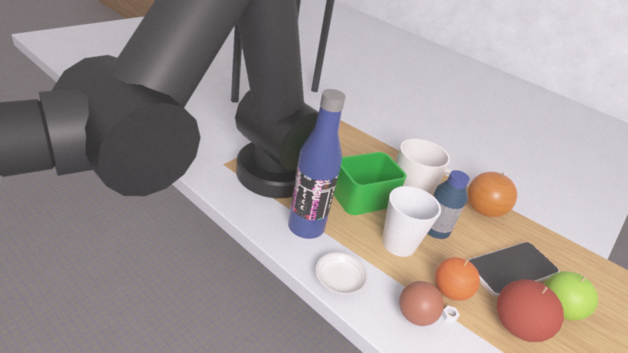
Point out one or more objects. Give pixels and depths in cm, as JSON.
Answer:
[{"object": "cup", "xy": [404, 227], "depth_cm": 62.0}, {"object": "bowl", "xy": [341, 273], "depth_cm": 61.4}, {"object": "bin", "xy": [367, 174], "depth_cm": 79.2}, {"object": "bottle", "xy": [450, 203], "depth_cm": 66.5}]

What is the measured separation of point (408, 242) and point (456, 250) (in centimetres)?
10.8

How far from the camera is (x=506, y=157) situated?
960mm

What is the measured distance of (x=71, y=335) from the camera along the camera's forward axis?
1254mm

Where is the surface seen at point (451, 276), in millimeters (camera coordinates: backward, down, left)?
(-586, 135, -186)

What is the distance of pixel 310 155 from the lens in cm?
57.9

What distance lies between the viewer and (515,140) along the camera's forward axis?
1.031m

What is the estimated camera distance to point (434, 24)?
4.906 ft

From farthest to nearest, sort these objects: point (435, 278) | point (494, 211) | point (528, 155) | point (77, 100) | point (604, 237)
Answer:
point (528, 155), point (604, 237), point (494, 211), point (435, 278), point (77, 100)

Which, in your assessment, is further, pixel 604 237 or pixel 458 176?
pixel 604 237

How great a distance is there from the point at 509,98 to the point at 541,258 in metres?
0.662

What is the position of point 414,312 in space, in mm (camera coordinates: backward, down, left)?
(-540, 170, -126)

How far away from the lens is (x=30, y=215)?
1.582m

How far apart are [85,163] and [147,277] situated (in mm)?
1154

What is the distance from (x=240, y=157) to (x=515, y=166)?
595 mm

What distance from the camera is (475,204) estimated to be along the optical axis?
0.755 m

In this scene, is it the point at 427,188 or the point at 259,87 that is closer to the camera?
the point at 259,87

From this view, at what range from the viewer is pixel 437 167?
72.6cm
